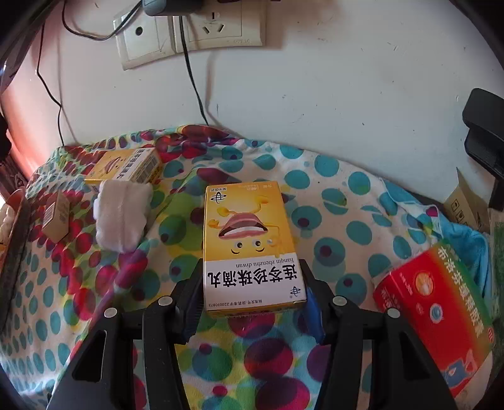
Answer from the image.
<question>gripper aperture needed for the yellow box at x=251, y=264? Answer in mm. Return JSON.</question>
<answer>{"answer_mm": 50}</answer>
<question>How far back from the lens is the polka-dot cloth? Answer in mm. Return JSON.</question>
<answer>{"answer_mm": 146}</answer>
